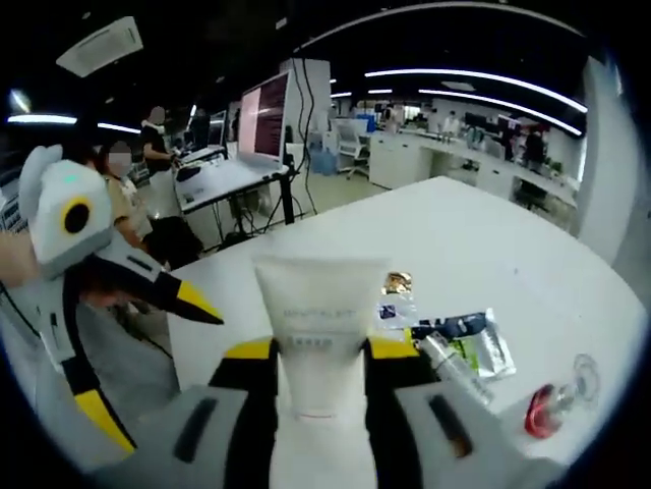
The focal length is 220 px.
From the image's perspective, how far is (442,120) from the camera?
3.987 m

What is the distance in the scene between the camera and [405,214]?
55.3 cm

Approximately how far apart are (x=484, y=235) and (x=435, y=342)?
40.1cm

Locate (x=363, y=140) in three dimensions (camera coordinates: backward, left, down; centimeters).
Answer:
(-296.0, -61.4, -157.6)

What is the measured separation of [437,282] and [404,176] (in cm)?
242.1

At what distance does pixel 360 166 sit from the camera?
3.298 metres

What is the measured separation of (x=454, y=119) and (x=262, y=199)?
190.13 inches

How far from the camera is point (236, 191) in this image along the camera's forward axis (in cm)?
42.4

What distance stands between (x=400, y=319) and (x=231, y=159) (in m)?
0.724

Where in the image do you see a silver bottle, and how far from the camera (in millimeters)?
(448,367), 175 millimeters

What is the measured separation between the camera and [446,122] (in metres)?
3.960

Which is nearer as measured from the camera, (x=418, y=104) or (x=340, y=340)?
(x=340, y=340)

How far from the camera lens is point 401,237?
456 millimetres

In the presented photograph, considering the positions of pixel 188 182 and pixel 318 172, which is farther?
pixel 318 172

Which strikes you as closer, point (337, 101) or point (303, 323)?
point (303, 323)

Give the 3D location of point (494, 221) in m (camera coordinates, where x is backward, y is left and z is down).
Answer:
(-0.511, -0.542, -0.068)

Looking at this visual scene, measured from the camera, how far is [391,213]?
56.2cm

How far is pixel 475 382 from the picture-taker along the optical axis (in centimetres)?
14.6

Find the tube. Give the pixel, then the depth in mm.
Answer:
(320, 295), 98 mm
